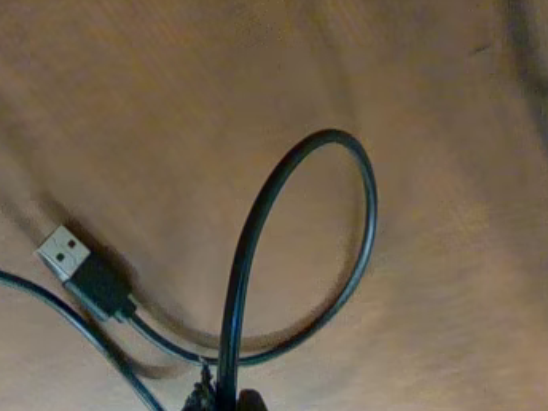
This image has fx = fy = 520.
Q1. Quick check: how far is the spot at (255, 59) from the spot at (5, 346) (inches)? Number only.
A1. 4.7

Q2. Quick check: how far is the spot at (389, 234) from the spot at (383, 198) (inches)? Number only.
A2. 0.5

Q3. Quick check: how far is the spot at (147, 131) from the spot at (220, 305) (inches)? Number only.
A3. 2.4

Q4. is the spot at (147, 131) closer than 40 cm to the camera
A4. Yes

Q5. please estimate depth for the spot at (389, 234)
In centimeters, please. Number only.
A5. 18.0

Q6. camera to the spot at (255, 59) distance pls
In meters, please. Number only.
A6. 0.158

